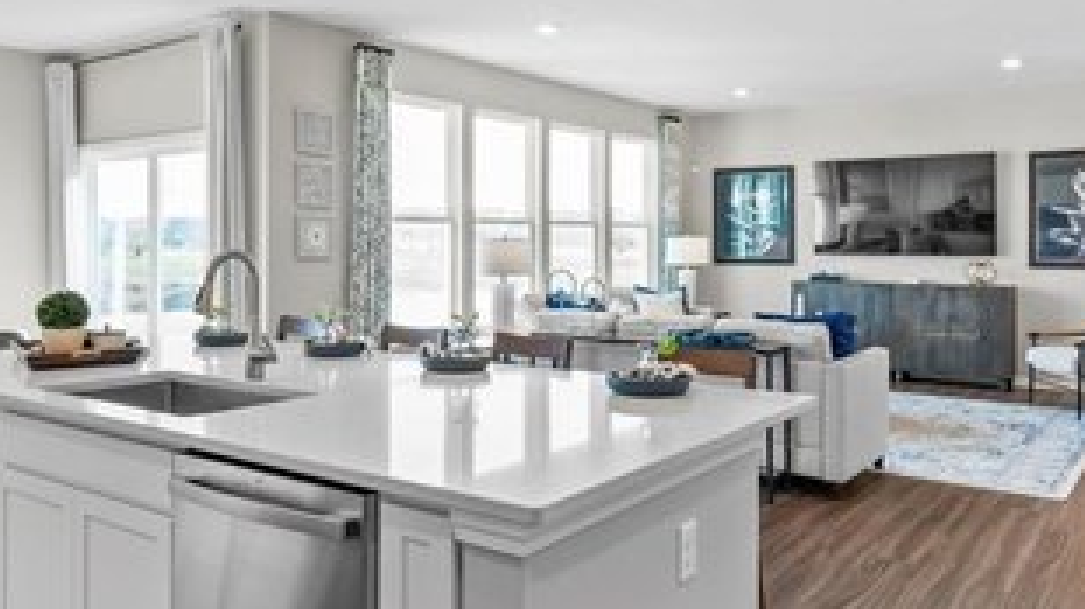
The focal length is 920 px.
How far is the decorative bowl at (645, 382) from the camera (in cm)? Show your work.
Endpoints: (608, 383), (692, 383)
Actual span ≈ 21.1 cm
Span in the image = 692 - 608 = 84 px
Distance = focal length × actual span / span in the image = 920 × 21.1 / 84 = 231.1 cm
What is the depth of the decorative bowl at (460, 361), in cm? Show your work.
Endpoints: (420, 363), (491, 364)
Actual span ≈ 21.5 cm
Span in the image = √((491 - 420)² + (364 - 363)²) = 71 px
Distance = focal length × actual span / span in the image = 920 × 21.5 / 71 = 278.6 cm
